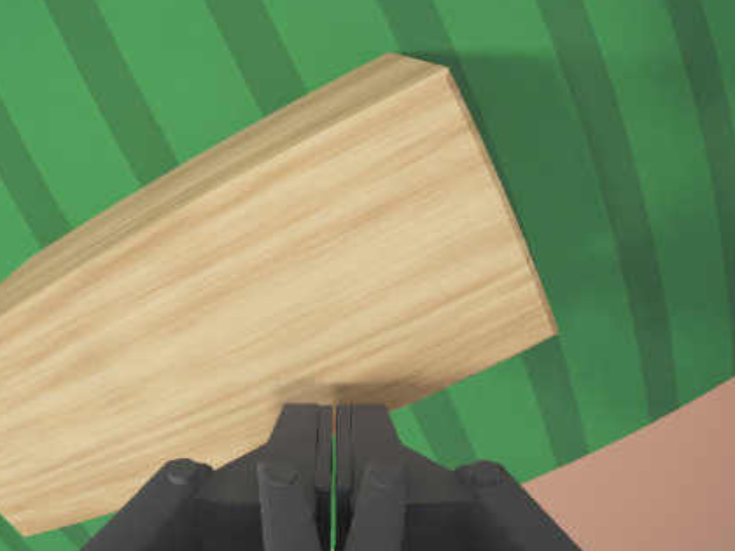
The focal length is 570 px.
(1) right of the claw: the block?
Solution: No
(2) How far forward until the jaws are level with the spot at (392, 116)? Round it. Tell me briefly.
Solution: Roughly 0.01 meters ahead of the tips.
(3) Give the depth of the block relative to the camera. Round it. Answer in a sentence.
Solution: Its depth is about 0.10 meters.
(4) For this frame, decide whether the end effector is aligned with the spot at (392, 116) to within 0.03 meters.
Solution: No
